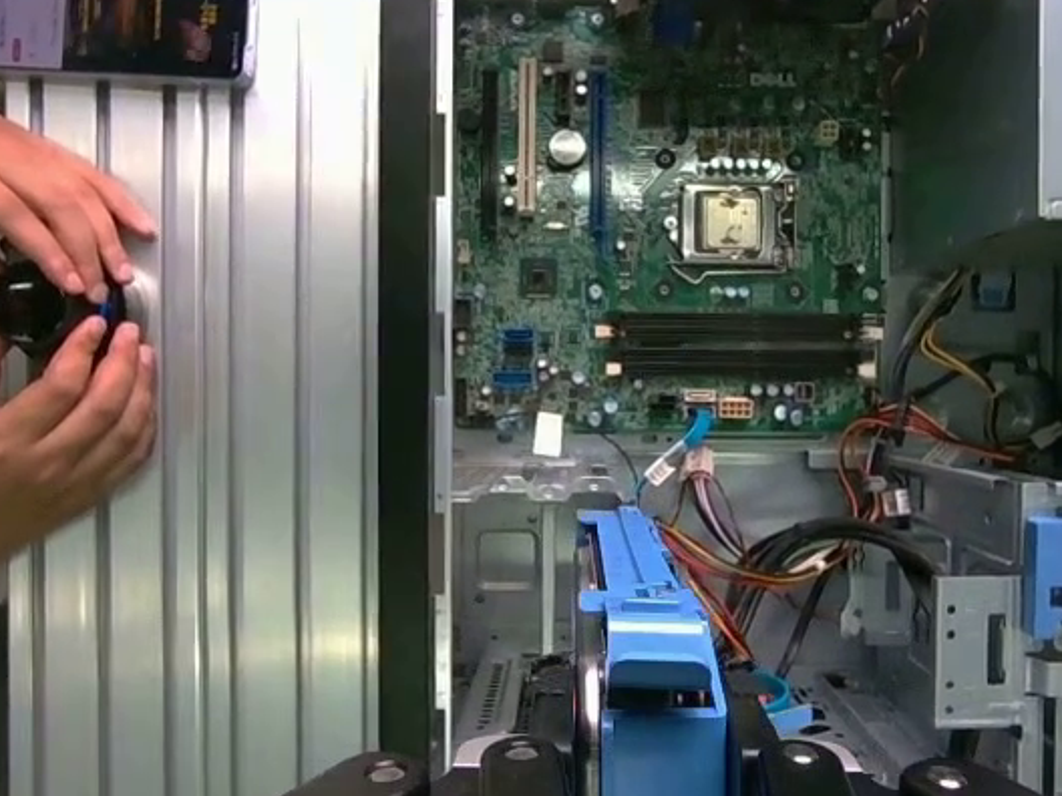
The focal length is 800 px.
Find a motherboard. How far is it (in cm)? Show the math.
Pixel: (668, 191)
Edges: (666, 428), (671, 18)
Size in the image = √((671 - 666)² + (428 - 18)²) = 410 px
Actual size ≈ 23.5 cm
Depth = focal length · actual size / size in the image = 800 · 23.5 / 410 = 45.9 cm
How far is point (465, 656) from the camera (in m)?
0.473
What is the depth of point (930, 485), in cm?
39.8
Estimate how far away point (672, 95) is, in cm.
46.0
